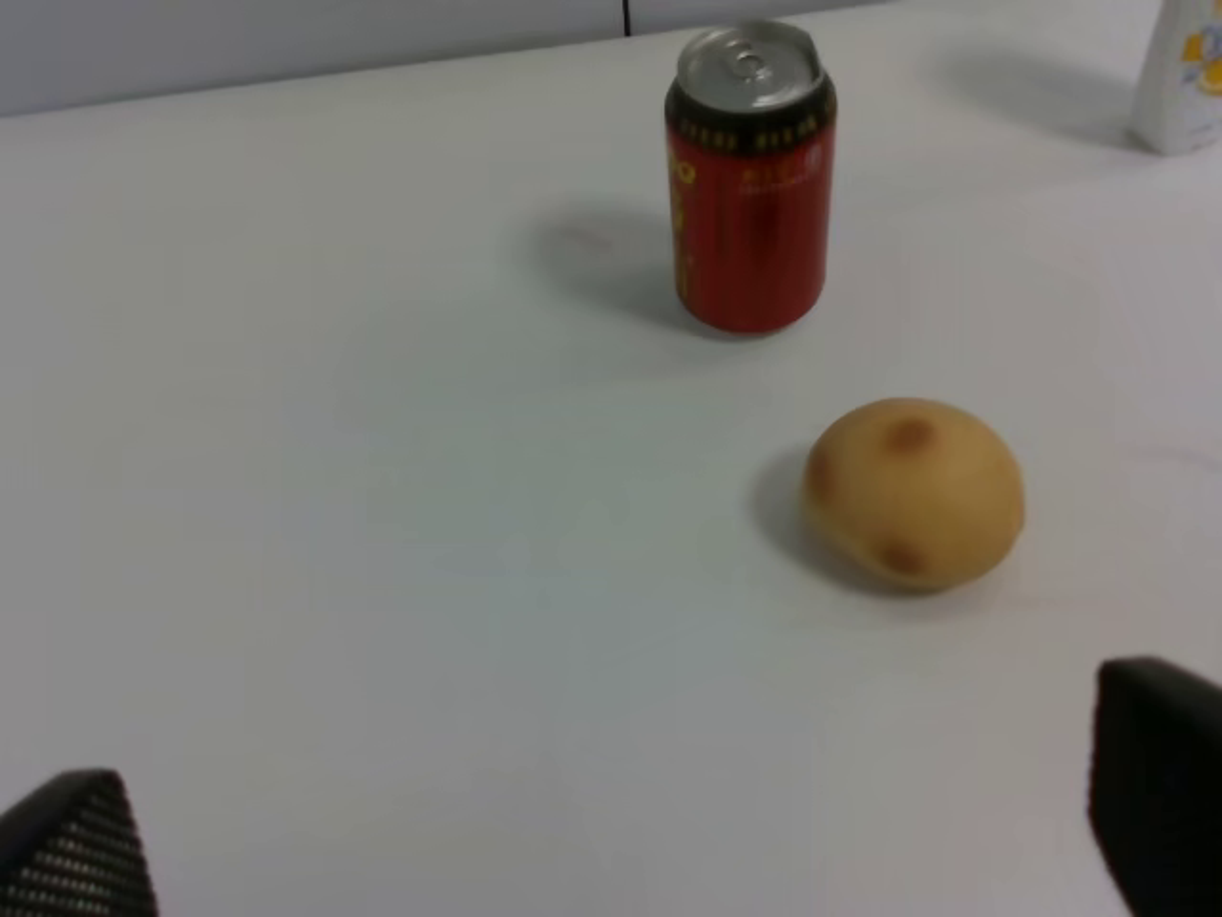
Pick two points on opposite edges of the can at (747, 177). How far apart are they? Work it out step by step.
Real span ≈ 6.2 cm
Endpoints: (669, 177), (831, 177)
Span in the image = 831 - 669 = 162 px
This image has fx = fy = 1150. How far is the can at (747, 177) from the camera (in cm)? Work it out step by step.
Distance = focal length · real span / span in the image = 1150 · 6.2 / 162 = 44.0 cm
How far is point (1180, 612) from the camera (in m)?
0.402
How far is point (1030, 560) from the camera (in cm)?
41.6
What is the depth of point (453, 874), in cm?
35.2
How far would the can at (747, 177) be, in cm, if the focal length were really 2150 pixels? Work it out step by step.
Distance = focal length · real span / span in the image = 2150 · 6.2 / 162 = 82.3 cm
